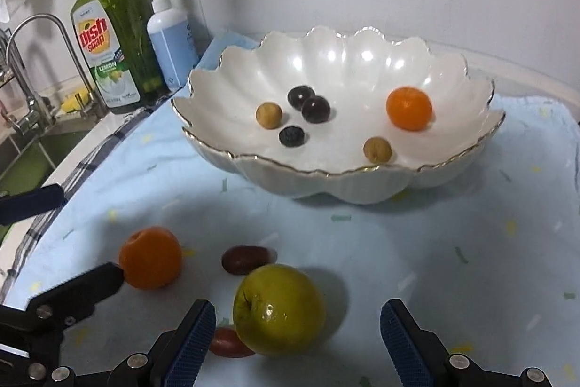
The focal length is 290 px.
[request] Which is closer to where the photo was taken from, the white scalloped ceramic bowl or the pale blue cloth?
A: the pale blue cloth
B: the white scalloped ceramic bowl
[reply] A
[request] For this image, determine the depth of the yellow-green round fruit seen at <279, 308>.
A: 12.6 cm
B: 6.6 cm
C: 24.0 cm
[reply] A
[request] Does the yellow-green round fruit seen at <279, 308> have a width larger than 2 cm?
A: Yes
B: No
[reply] A
